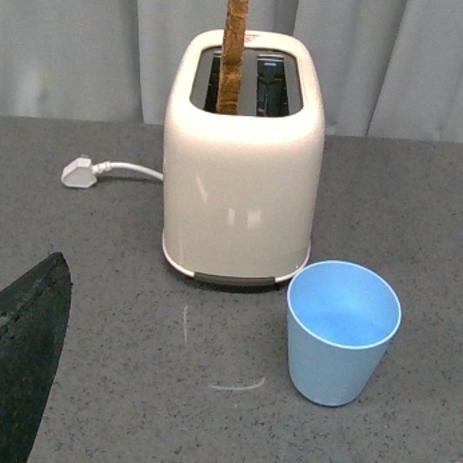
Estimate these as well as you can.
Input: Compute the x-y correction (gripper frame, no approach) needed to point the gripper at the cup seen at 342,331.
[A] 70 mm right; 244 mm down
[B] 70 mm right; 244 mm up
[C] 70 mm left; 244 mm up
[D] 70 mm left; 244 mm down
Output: [A]
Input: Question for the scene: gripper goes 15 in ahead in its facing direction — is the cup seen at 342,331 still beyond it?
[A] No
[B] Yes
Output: [A]
